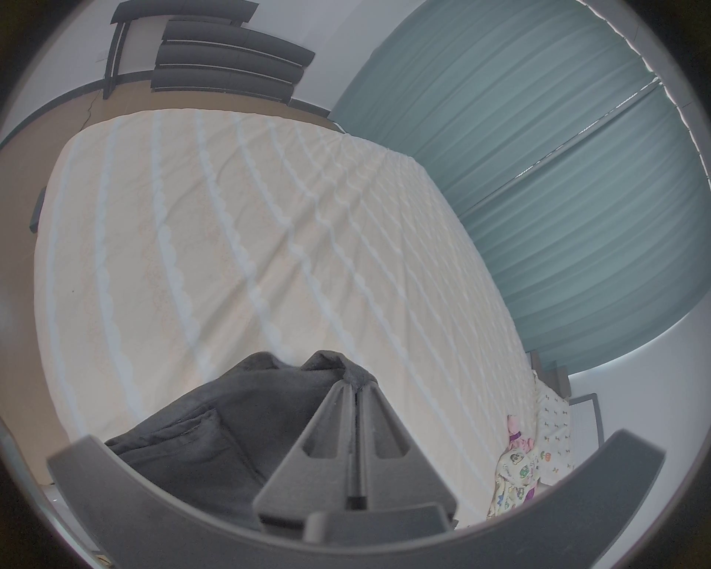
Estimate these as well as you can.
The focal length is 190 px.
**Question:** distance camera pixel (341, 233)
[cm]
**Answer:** ~33 centimeters

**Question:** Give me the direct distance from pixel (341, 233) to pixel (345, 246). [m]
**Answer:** ~0.03 meters

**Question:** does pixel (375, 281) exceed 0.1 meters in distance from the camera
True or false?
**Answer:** true

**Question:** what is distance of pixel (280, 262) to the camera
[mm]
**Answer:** ~233 millimeters

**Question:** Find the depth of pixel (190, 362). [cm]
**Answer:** ~13 centimeters

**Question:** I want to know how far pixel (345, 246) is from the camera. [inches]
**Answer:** ~13 inches

